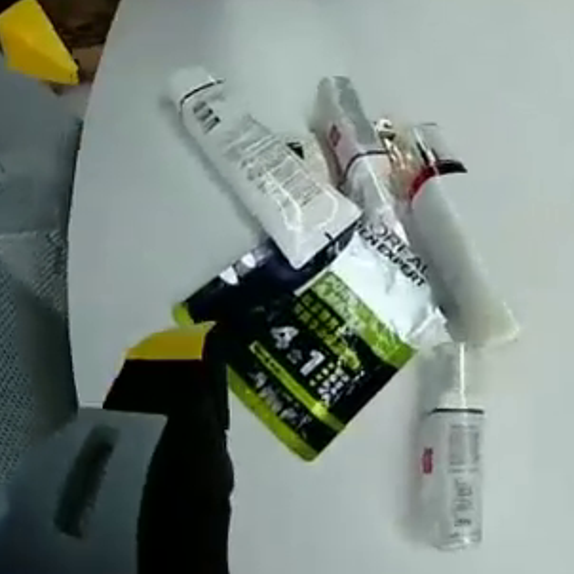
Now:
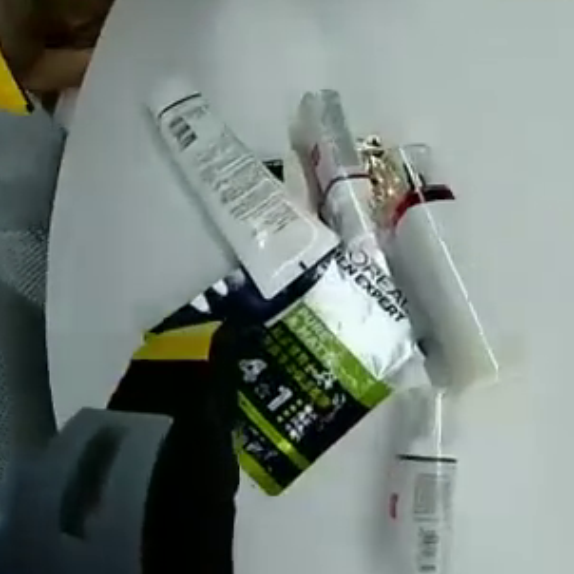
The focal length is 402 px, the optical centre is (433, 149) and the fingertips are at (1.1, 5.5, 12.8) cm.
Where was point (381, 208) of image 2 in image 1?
[398, 181]
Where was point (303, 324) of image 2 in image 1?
[331, 290]
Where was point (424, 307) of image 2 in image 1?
[443, 271]
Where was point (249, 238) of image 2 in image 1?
[277, 211]
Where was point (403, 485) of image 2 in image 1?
[436, 438]
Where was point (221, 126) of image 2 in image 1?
[242, 110]
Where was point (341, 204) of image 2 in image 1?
[360, 180]
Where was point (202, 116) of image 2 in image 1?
[224, 102]
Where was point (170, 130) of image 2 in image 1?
[193, 114]
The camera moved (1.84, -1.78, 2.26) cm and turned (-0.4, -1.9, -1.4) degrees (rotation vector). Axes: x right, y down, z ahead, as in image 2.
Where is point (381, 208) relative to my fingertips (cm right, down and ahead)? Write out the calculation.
Match in image 1: (398, 181)
Lens distortion: small
Corrected for the turn = (398, 181) rotated by (0.4, 1.9, 1.4) degrees = (411, 177)
Parallax in y = 177 - 208 = -31 px
Pixels from centre = 177 - 149 = 28 px
Depth = (focal length * move down - pixels from centre * move ahead) / parallax = (402 * (-1.78) - 28 * 2.26) / (-31) = (-715.56 - 63.28) / (-31) = -778.84 / (-31) = 25.1 cm
Right of the camera = (x - centre x) * depth / focal length = (381 - 433) * 25.1 / 402 = -3.2 cm
Down from the camera = (y - centre y) * depth / focal length = (208 - 149) * 25.1 / 402 = 3.7 cm
From the fingertips = (right, down, depth) - fingertips = (-3.2, 3.7, 25.1) - (1.1, 5.5, 12.8) = (-4.3, -1.8, 12.3) cm
Would the fingertips close on that exact spot? no
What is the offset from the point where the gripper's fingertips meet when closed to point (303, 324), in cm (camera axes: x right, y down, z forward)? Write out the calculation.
Match in image 1: (331, 290)
Lens distortion: too large to triangulate
Depth by eye: about 20.5 cm
Right of the camera: about -7.4 cm
Down from the camera: about 10.0 cm
From the fingertips = (right, down, depth) - fingertips = (-7.4, 10.0, 20.5) - (1.1, 5.5, 12.8) = (-8.5, 4.5, 7.7) cm
Would the fingertips close on that exact spot? no
